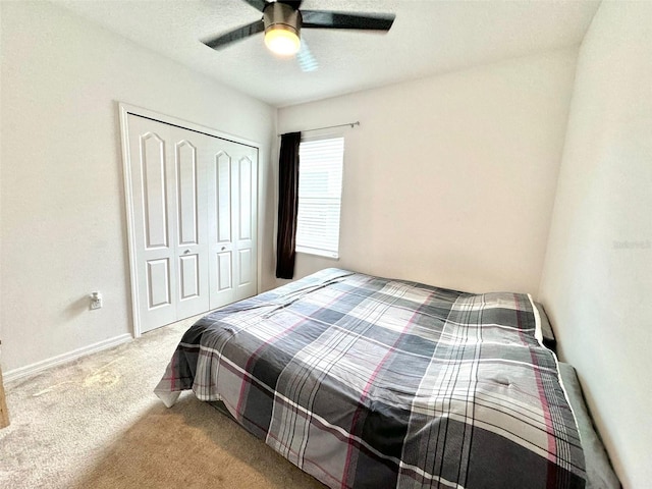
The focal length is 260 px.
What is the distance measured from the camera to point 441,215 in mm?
2426

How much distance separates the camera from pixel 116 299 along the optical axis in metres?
2.21

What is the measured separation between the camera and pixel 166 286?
252 centimetres

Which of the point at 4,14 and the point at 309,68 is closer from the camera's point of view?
the point at 4,14

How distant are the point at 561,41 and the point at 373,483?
2875 mm

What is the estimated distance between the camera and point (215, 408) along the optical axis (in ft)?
5.17

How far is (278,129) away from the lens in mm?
3367

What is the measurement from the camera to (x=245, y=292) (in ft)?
11.1

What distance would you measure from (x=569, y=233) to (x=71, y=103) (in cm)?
341

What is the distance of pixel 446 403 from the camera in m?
0.90

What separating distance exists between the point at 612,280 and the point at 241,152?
3171 mm

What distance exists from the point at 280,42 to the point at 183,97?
4.81 feet

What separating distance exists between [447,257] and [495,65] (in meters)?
1.64

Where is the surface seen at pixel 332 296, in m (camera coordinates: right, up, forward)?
(0.05, -0.42, 2.05)

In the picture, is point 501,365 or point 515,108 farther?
point 515,108

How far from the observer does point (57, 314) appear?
191cm

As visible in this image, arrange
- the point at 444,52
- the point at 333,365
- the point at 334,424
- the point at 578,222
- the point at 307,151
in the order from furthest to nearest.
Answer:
the point at 307,151 → the point at 444,52 → the point at 578,222 → the point at 333,365 → the point at 334,424

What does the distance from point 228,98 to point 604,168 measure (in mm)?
3091

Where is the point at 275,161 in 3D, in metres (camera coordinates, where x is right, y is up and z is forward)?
(-0.68, 1.12, 3.45)

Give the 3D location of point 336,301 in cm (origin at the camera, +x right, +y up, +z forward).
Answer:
(8, -44, 198)

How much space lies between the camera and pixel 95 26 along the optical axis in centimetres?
188

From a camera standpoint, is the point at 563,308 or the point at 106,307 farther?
the point at 106,307

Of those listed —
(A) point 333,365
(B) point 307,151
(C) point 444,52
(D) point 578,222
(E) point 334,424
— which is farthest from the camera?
(B) point 307,151
